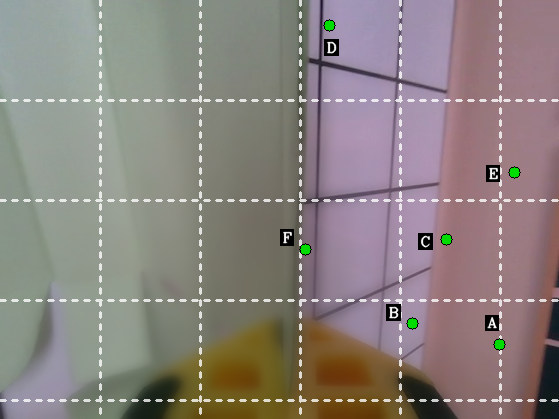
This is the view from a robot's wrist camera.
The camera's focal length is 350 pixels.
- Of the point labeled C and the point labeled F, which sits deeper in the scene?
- The point labeled C.
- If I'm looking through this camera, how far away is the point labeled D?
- 246 mm.
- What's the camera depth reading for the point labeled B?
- 399 mm.
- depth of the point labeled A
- 396 mm.
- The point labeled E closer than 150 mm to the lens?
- No.
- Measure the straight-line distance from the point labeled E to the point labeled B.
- 201 mm.
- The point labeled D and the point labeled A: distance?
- 392 mm.
